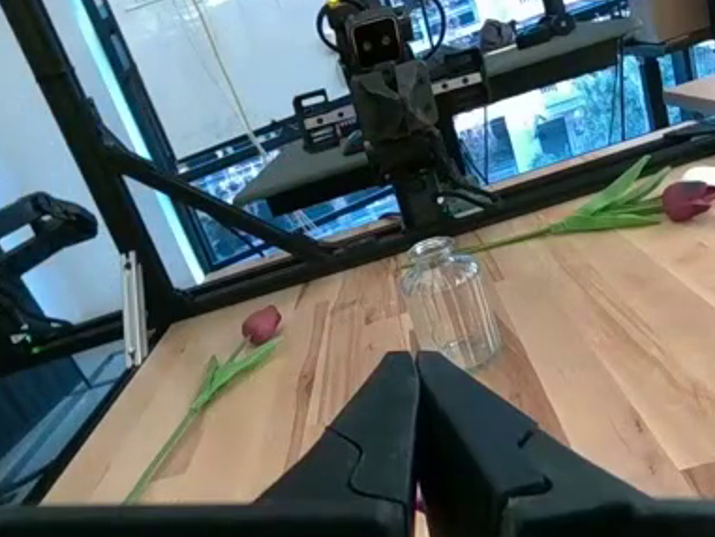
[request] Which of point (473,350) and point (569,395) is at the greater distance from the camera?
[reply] point (473,350)
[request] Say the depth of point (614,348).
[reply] 42.7 centimeters
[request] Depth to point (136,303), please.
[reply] 76.0 centimeters
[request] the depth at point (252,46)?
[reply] 311.0 centimeters
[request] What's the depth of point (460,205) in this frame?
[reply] 79.6 centimeters
